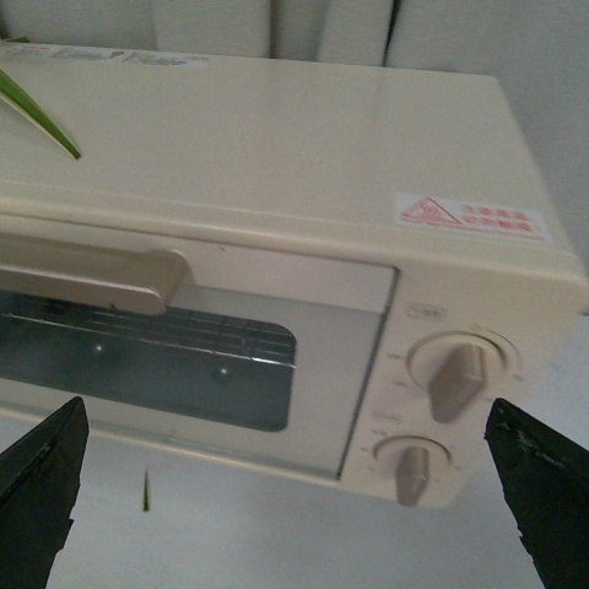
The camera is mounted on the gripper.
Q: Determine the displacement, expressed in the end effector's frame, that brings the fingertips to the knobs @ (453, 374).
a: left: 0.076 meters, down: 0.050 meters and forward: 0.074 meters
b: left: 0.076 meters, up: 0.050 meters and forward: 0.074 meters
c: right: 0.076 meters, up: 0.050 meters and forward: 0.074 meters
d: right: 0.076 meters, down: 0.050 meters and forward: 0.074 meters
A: d: right: 0.076 meters, down: 0.050 meters and forward: 0.074 meters
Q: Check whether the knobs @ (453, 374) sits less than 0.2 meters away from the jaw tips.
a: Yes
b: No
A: a: Yes
